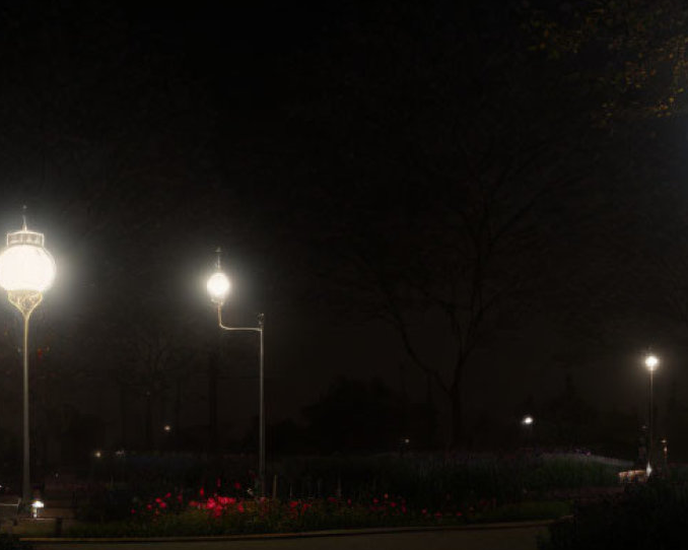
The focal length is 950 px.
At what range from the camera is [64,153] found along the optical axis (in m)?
25.7

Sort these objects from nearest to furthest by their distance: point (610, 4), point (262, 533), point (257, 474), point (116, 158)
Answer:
point (610, 4) → point (262, 533) → point (257, 474) → point (116, 158)

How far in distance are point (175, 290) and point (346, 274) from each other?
5456 mm

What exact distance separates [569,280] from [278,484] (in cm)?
1319

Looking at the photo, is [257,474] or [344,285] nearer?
[257,474]

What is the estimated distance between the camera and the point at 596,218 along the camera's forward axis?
27.9 metres

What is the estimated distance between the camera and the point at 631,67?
13.1 m

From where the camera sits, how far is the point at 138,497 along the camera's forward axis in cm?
1722

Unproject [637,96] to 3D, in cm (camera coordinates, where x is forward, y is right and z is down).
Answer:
(1993, 600, -364)

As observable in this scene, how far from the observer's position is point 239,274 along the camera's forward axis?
101ft

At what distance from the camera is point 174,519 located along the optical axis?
1614 centimetres

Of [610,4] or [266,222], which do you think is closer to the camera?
[610,4]

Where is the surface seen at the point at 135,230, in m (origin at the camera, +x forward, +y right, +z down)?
(27.60, -6.07, -1.28)

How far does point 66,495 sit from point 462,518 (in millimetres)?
10933

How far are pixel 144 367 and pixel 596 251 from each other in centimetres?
1800

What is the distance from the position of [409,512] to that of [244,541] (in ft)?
13.3

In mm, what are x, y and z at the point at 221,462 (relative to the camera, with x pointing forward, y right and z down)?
(23904, -3098, 4743)

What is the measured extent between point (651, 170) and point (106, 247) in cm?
1579

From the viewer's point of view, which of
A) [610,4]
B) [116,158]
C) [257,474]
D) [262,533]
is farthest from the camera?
[116,158]

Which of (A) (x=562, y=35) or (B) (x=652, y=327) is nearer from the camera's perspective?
(A) (x=562, y=35)

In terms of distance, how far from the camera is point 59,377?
29720 millimetres

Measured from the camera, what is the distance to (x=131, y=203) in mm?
27642

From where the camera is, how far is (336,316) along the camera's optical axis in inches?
1214
